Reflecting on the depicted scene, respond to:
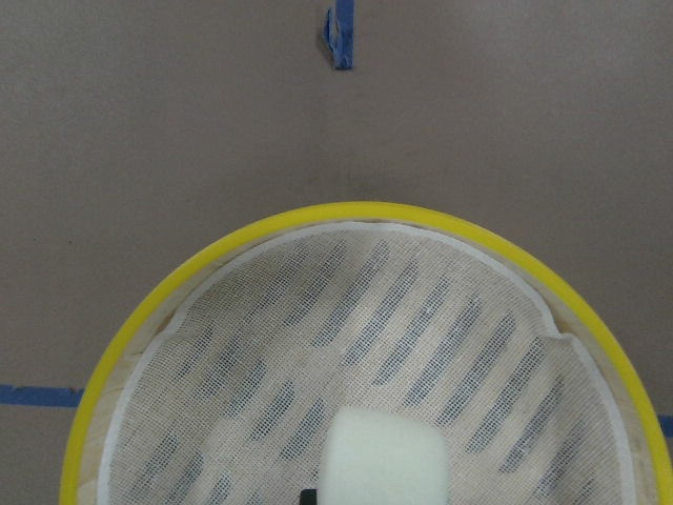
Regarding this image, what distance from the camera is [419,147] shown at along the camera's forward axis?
247 mm

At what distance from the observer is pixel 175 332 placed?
209 millimetres

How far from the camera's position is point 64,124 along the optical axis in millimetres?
266

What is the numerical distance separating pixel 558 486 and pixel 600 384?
0.05m

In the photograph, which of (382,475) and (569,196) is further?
(569,196)

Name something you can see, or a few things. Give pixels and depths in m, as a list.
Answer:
- bun (385, 459): 0.122 m

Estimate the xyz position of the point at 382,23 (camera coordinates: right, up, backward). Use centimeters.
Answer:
(2.4, 12.1, -25.6)

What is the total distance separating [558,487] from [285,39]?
24.7cm

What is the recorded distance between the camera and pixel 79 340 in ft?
0.82

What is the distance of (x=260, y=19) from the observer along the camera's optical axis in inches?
10.33

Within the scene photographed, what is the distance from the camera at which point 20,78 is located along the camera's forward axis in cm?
27.1

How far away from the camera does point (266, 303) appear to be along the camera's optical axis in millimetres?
217

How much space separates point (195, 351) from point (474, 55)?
200 millimetres

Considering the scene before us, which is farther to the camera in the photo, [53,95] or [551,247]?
[53,95]

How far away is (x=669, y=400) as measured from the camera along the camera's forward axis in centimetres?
22.2

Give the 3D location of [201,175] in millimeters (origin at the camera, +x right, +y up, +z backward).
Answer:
(-71, 42, -255)

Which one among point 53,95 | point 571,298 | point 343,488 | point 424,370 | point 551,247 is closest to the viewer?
point 343,488

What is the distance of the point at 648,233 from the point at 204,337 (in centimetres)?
21.2
